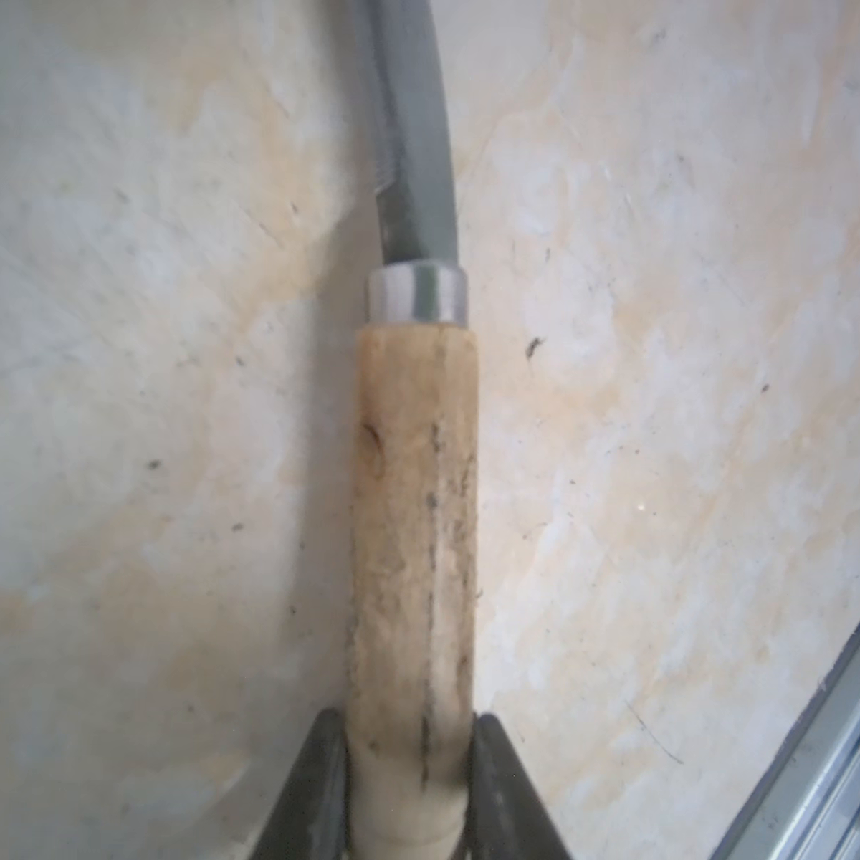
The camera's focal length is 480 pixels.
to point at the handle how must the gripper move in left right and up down Right: 1 millimeter, up: 23 millimeters
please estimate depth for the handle Around 73 millimeters
